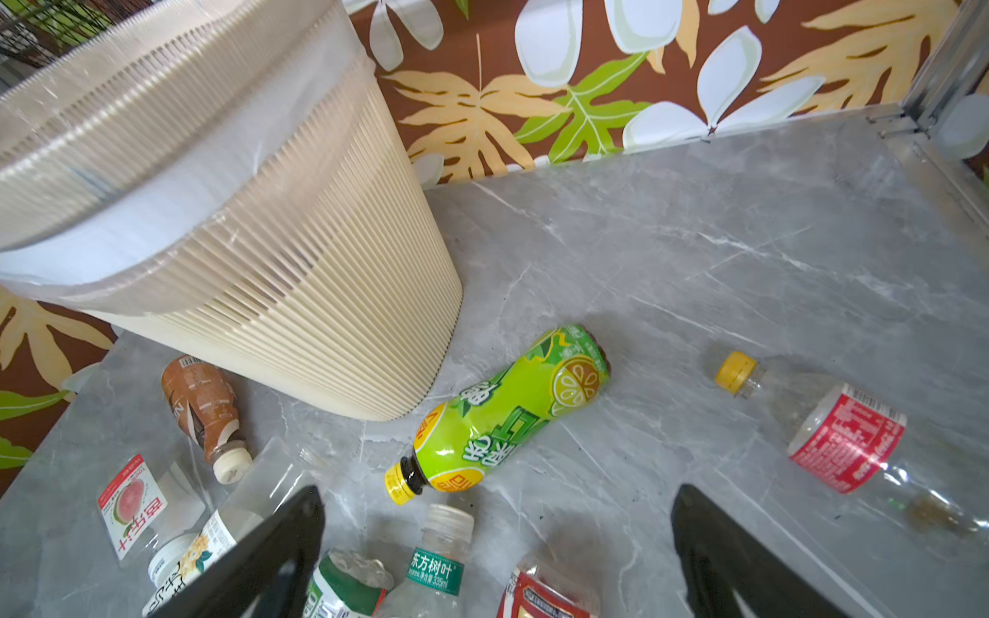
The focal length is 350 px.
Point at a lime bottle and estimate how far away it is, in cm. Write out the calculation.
Position in the image: (509, 418)
Edge pixels: (388, 495), (596, 343)
Span in the image = √((596 - 388)² + (495 - 343)²) = 258 px
Physical span ≈ 20.6 cm
Depth = focal length × physical span / span in the image = 350 × 20.6 / 258 = 27.9 cm
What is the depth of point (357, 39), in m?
0.230
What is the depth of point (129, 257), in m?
0.149
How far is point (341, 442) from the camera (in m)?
0.374
